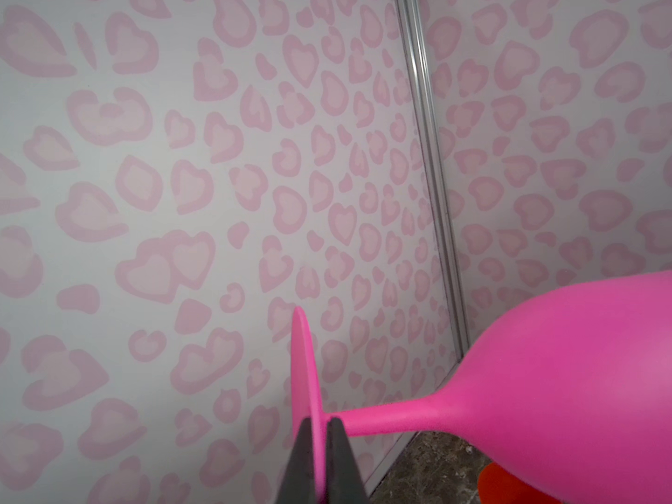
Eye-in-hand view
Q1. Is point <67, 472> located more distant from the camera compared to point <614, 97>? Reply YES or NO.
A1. NO

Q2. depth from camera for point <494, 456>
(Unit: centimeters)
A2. The camera is separated from point <494, 456> by 11.6 cm.

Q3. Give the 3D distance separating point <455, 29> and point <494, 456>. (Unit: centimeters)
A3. As the crow flies, point <455, 29> to point <494, 456> is 74.6 cm.

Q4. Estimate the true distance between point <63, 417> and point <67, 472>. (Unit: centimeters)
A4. The distance separating point <63, 417> and point <67, 472> is roughly 5.5 cm.

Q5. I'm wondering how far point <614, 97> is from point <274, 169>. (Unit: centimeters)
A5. A straight line from point <274, 169> to point <614, 97> would be 56.3 cm long.

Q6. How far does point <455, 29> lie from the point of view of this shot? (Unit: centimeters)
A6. The camera sees point <455, 29> at a depth of 65.0 cm.

